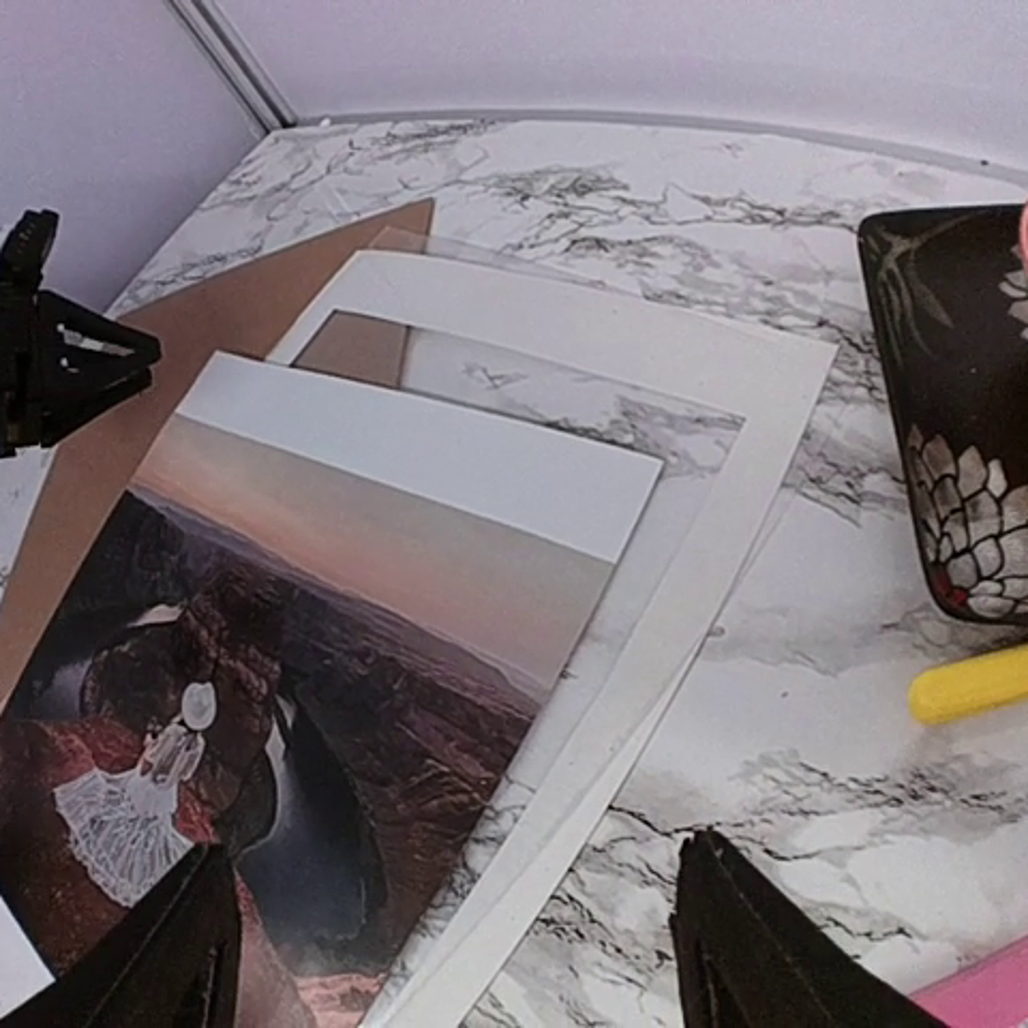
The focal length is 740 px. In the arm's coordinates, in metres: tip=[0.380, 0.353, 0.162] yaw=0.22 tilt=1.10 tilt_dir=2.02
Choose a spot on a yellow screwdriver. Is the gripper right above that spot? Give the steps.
Yellow screwdriver: at (956, 690)
Where the gripper would land: (647, 911)
Gap right in the image ≈ 0.109 m
Gap up in the image ≈ 0.047 m
Image right, in the arm's axes = (cos(yaw), sin(yaw)) = (cos(0.22), sin(0.22)) = (0.976, 0.218)
Image up, in the arm's axes = (-sin(yaw), cos(yaw)) = (-0.218, 0.976)
Move = gap right × image right + gap up × image up = 0.109 × (0.976, 0.218) + 0.047 × (-0.218, 0.976) = (0.096, 0.070) m
Goal = tip + move = (0.380, 0.353) + (0.096, 0.070) = (0.476, 0.423) m
Length of the move = √(0.096² + 0.070²) = 0.119 m
Lined up (within 0.02 m)? 0.119 ≥ 0.02, so no
